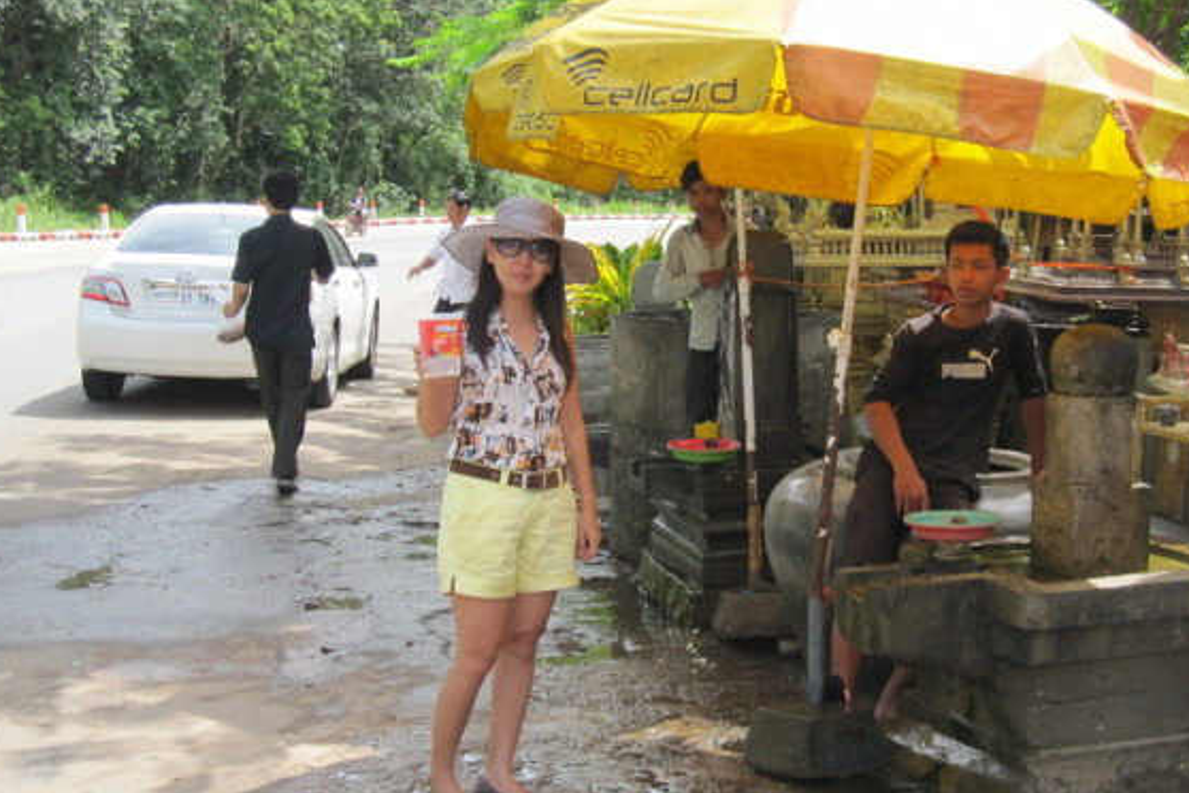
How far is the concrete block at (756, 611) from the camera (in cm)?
659.4
